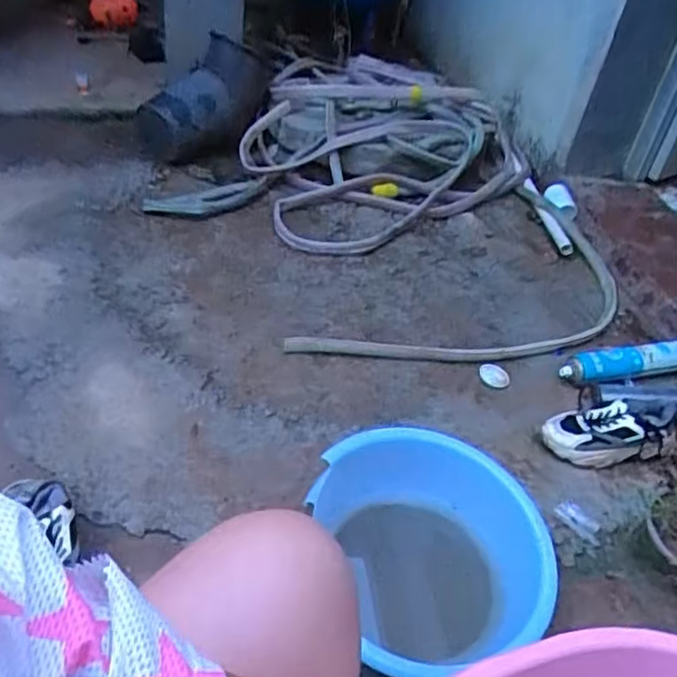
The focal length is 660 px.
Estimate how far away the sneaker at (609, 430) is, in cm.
115.2
